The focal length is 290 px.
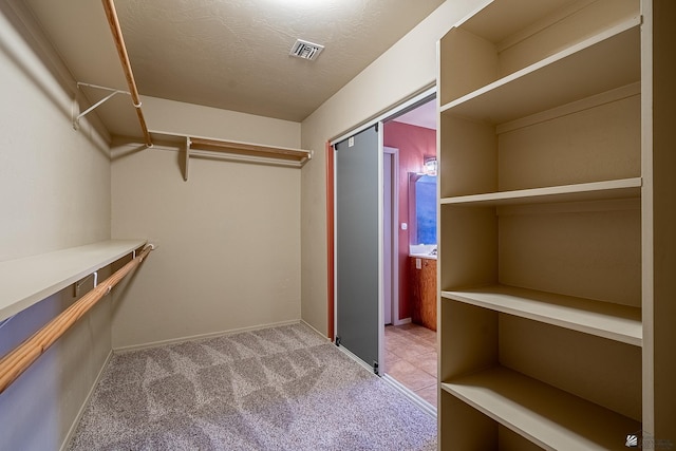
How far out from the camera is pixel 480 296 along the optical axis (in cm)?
114

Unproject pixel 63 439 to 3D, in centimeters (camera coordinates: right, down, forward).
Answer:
(-141, 110, 151)

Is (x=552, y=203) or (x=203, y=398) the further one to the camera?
(x=203, y=398)

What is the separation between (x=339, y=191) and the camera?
281cm

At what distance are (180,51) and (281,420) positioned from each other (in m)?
2.54

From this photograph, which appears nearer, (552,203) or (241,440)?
(552,203)

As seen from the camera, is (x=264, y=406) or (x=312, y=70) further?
(x=312, y=70)

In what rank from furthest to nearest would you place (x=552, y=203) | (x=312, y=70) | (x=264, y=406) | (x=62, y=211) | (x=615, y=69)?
(x=312, y=70) → (x=264, y=406) → (x=62, y=211) → (x=552, y=203) → (x=615, y=69)

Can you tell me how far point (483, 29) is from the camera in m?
1.27

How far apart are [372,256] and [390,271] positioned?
1234mm

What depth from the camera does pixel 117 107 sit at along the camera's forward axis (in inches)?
77.9

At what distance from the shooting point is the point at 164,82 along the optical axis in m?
2.53

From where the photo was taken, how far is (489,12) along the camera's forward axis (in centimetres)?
117

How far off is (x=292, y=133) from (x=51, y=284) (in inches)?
120

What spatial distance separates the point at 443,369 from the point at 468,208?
0.69 m

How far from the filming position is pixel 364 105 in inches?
92.0

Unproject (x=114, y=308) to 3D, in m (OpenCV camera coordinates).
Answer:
(-2.03, 0.76, 2.66)

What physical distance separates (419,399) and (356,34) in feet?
7.95

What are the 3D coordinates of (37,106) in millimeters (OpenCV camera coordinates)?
(-1305, -518, 1271)

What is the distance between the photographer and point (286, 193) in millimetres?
3424

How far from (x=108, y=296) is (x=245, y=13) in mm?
2504

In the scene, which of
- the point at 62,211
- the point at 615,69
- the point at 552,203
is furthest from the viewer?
the point at 62,211

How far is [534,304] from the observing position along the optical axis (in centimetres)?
103
